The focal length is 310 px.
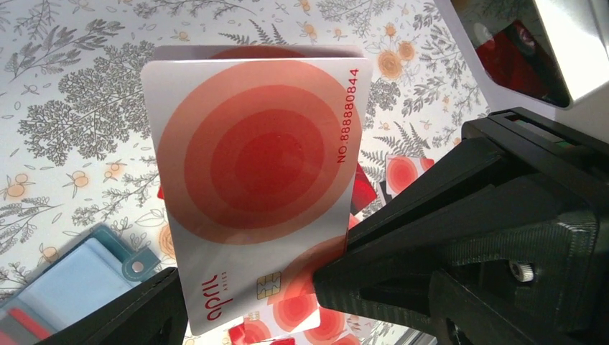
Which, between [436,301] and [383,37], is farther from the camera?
[383,37]

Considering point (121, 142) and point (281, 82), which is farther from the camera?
point (121, 142)

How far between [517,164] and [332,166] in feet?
0.20

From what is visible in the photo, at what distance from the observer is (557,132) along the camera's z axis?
0.11m

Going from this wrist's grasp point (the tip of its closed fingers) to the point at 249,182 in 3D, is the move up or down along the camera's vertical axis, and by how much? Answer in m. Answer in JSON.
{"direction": "up", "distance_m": 0.032}

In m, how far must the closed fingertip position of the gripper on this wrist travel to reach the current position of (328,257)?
0.02

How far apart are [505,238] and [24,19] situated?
1.325 feet

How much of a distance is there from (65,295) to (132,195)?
0.10 meters

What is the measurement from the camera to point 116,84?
30.7 centimetres

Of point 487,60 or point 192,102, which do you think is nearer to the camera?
point 192,102

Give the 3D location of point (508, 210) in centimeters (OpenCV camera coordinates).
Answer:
(5.6, 1.1, 8.5)

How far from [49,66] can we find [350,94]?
0.33 metres

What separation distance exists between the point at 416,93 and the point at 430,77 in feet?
0.13

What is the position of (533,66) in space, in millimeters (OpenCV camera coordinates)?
(61, -28, 82)

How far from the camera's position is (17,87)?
0.28m

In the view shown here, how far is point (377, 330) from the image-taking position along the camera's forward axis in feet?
1.27

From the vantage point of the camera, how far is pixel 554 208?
0.08 m

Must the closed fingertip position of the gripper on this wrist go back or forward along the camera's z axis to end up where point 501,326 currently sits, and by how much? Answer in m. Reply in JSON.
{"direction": "back", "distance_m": 0.034}

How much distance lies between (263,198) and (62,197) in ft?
0.94

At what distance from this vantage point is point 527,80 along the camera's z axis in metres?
0.09

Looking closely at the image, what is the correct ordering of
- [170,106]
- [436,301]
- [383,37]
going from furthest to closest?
[383,37] → [436,301] → [170,106]

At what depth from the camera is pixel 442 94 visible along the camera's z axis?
47.7 cm

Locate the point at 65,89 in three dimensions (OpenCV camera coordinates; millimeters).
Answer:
(-226, -77, 290)

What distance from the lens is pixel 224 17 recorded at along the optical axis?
35.7cm

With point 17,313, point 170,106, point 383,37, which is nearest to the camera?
point 170,106

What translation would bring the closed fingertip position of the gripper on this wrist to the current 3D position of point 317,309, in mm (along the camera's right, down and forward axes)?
(12, 125, 263)

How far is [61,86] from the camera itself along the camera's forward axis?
0.947ft
